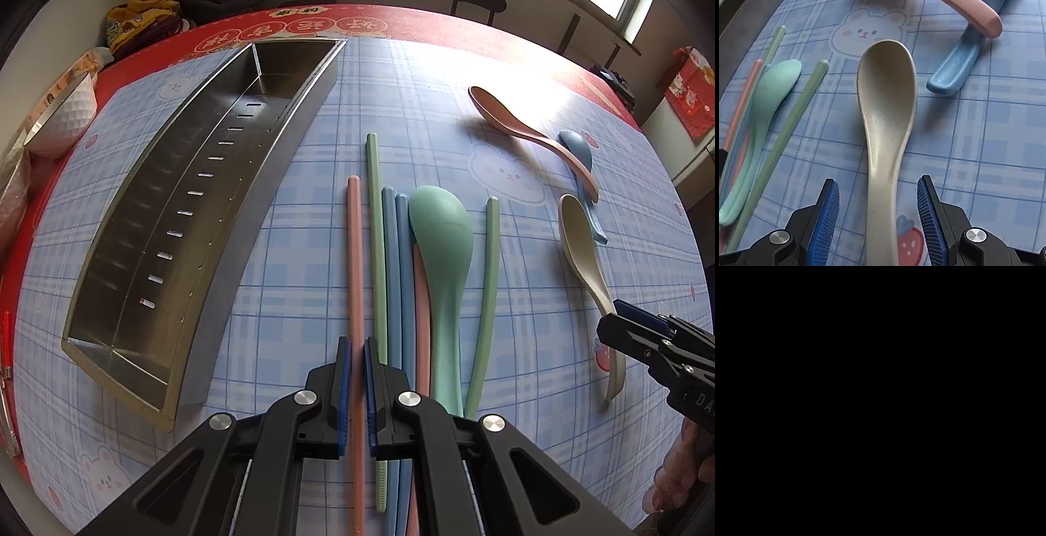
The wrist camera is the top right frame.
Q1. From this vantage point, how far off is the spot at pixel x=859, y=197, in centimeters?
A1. It's roughly 14.7cm from the lens.

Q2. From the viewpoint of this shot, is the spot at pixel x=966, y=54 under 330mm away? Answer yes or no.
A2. yes

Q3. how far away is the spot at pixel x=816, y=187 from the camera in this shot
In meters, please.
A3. 0.161m or so.

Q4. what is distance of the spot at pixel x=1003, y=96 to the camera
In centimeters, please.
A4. Somewhere near 13.3cm.

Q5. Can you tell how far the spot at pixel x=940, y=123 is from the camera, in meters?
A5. About 0.143m from the camera.

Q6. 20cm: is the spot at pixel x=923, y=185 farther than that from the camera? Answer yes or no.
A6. no

